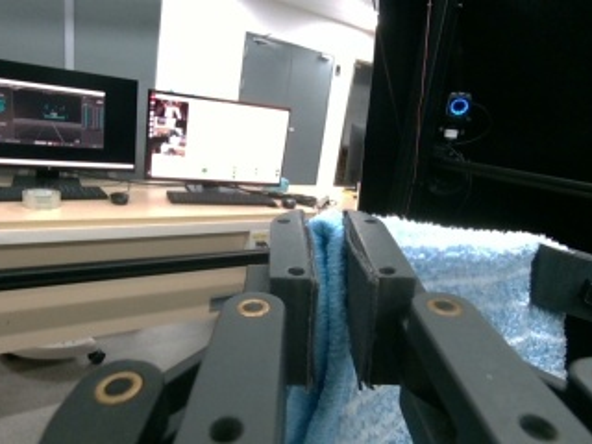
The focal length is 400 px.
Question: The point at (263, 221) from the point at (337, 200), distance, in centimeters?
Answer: Approx. 52.2cm

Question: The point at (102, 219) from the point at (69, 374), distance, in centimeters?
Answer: Approx. 77.1cm

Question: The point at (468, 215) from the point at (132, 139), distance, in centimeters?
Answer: Approx. 127.4cm

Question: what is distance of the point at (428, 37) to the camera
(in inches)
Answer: Approx. 51.1in

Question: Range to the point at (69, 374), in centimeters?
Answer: Approx. 153.9cm

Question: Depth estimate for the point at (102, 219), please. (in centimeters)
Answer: Approx. 118.8cm

